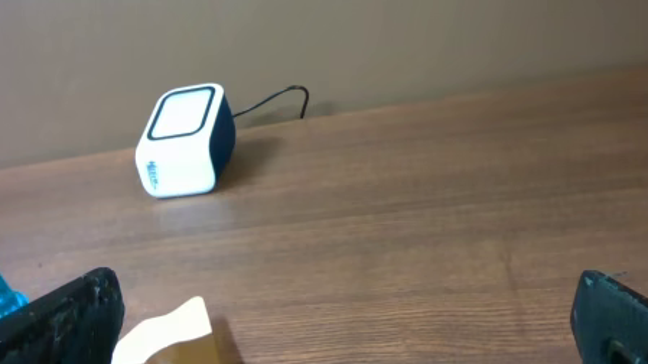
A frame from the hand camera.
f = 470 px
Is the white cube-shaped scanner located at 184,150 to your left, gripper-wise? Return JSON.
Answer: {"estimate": true}
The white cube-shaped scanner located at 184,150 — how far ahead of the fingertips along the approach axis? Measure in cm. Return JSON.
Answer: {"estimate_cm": 36.9}
